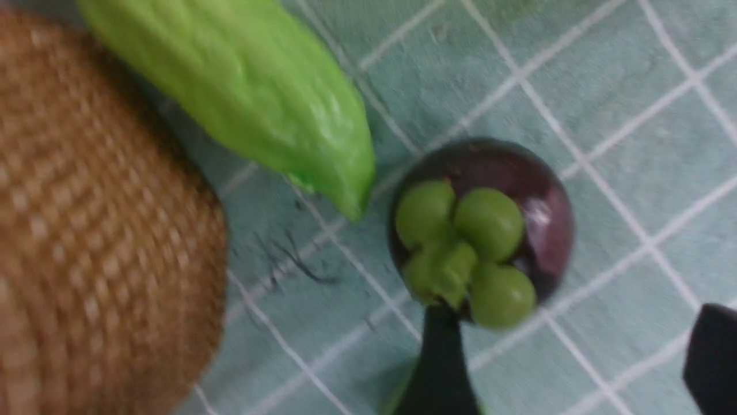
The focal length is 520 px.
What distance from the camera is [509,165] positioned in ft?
0.541

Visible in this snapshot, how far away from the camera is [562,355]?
0.219 metres

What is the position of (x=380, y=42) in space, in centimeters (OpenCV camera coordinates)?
(0.3, -7.0, 21.3)

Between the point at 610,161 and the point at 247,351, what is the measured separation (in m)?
0.175

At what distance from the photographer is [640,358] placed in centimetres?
21.5

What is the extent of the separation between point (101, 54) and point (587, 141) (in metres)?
0.194

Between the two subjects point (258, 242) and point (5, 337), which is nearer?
point (5, 337)

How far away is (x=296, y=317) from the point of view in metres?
0.232

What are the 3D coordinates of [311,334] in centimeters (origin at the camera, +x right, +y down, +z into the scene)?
(-2.7, 5.4, 23.2)

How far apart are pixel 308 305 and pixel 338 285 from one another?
0.66 inches

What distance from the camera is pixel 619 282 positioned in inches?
8.38

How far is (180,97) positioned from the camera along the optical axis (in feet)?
0.582

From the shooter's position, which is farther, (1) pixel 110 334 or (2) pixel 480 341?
(2) pixel 480 341

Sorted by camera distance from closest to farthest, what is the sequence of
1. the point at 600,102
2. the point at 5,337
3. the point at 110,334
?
the point at 5,337 → the point at 110,334 → the point at 600,102

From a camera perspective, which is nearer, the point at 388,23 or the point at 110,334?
the point at 110,334

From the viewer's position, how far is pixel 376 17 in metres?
0.212

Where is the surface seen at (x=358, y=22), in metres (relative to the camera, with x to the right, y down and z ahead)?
(-0.006, -0.078, 0.213)

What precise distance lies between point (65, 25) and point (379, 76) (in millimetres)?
128

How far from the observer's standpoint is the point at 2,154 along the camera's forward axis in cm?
14.4

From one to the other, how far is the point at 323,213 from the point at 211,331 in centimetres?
6.8

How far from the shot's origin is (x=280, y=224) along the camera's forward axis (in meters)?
0.227

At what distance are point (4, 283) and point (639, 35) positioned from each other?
22.1cm

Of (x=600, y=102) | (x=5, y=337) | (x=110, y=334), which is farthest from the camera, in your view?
(x=600, y=102)
